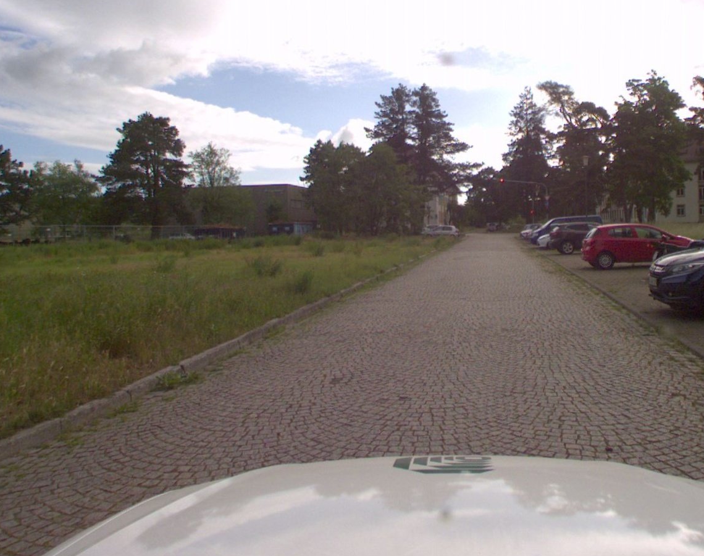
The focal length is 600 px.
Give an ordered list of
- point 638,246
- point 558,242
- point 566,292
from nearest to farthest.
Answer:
point 566,292 → point 638,246 → point 558,242

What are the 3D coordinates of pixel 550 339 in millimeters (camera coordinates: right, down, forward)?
(2657, 798, 7747)

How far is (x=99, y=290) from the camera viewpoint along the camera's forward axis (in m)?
11.6

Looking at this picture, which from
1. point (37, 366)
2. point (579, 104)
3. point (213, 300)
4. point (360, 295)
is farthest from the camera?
point (579, 104)

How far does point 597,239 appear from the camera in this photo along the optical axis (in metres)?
18.7

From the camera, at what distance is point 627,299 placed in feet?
37.0

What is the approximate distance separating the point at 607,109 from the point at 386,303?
54.7 metres

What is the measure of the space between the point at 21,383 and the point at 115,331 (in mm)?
1829

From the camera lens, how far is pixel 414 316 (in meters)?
9.93

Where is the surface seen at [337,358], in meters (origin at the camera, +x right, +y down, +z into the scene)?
(-0.13, 0.92, 7.28)

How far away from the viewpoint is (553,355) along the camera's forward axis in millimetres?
6828

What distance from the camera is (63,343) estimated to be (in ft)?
23.0

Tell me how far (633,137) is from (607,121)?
156 inches

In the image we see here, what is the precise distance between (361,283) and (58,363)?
10559 millimetres

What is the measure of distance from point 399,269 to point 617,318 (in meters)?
12.6

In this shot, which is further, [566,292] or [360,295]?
[360,295]

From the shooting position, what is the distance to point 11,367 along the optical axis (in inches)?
255

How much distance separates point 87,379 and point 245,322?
11.6 feet

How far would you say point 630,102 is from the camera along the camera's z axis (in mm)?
66709

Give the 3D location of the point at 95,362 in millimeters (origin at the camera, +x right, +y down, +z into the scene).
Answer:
(-2669, 860, 6923)

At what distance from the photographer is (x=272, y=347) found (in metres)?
8.35

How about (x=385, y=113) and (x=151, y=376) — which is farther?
(x=385, y=113)
